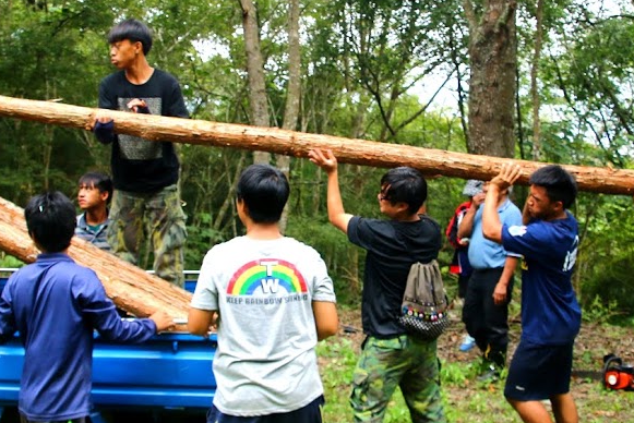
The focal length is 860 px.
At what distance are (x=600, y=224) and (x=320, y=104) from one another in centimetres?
534

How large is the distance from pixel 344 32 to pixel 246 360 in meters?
12.7

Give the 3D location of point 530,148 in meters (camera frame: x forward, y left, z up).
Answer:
(14.34, -3.54, 1.04)

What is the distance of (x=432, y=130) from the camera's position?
16937 mm

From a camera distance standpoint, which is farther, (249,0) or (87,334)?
(249,0)

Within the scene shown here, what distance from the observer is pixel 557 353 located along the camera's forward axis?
4746 millimetres

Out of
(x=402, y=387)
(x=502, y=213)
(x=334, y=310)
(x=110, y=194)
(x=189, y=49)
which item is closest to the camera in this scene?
(x=334, y=310)

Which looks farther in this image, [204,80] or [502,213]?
[204,80]

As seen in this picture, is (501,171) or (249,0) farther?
(249,0)

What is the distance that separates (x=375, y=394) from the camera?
4590mm

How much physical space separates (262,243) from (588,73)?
11441mm

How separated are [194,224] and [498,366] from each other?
7885mm

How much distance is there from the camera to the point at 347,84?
1575 cm

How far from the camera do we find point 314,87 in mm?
15675

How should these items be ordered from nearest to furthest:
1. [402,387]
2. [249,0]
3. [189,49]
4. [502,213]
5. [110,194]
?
[402,387] → [110,194] → [502,213] → [249,0] → [189,49]

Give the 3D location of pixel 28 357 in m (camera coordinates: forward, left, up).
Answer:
(3.65, 1.22, -0.61)

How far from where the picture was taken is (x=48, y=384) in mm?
3623

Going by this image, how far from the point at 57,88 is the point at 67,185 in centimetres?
162

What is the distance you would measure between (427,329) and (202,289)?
144 cm

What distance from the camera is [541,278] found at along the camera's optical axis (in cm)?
478

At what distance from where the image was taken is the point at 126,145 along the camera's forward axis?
212 inches

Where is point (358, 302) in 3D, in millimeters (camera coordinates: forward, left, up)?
(12410, -589, -1297)

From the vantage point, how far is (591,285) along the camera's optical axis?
13.0 m
